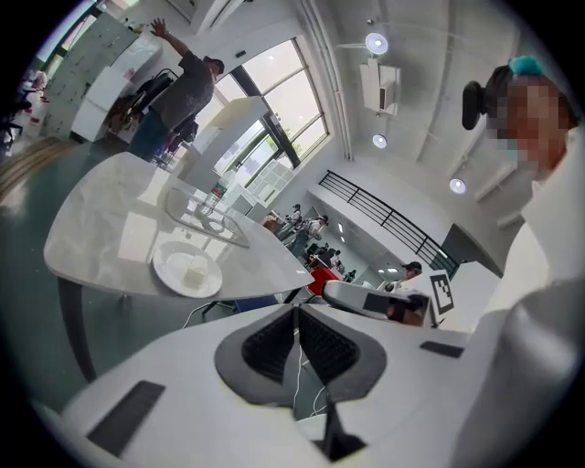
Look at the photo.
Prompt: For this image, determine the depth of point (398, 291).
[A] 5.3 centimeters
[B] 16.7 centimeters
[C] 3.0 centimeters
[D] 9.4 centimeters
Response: [B] 16.7 centimeters

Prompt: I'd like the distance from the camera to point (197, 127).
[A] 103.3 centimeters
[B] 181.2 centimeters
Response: [B] 181.2 centimeters

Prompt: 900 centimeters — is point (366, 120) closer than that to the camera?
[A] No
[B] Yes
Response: [B] Yes

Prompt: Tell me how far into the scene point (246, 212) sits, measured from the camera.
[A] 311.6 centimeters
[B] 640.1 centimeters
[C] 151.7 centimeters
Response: [A] 311.6 centimeters

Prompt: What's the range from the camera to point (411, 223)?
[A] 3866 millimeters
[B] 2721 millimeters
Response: [A] 3866 millimeters

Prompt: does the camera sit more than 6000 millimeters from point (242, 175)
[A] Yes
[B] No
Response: [B] No

